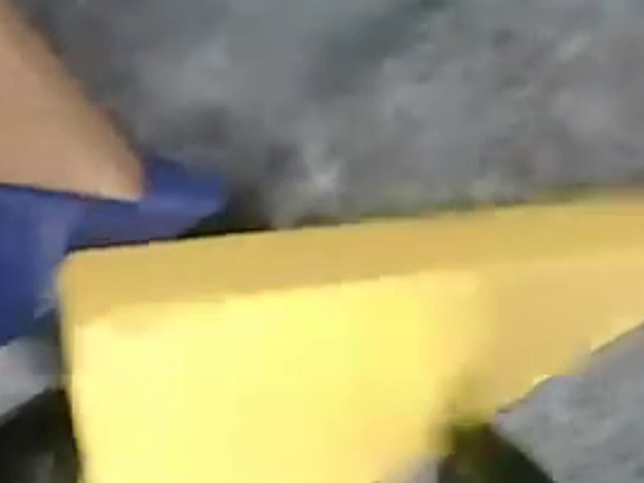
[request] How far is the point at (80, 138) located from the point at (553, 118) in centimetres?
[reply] 4 cm
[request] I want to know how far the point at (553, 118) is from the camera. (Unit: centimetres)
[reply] 10 cm
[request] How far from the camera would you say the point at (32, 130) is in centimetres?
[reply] 9 cm
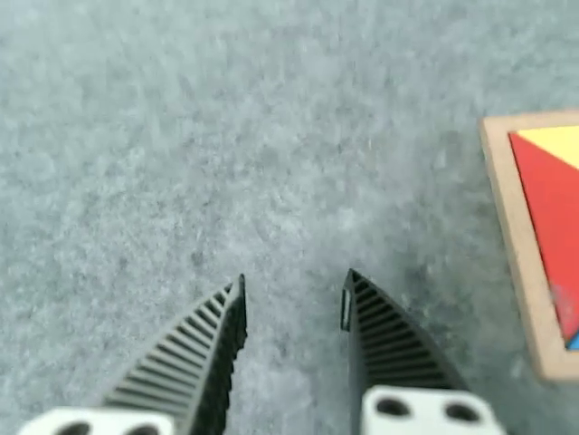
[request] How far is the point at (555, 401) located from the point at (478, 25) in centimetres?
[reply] 19 cm
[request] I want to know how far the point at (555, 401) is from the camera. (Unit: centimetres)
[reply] 15 cm
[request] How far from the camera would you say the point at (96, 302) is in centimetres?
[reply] 20 cm
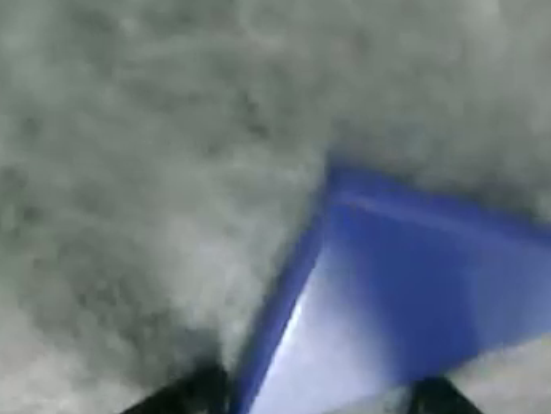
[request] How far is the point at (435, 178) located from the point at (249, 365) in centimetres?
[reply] 4 cm
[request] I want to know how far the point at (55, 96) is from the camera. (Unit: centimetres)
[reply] 8 cm
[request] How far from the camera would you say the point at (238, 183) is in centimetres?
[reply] 9 cm
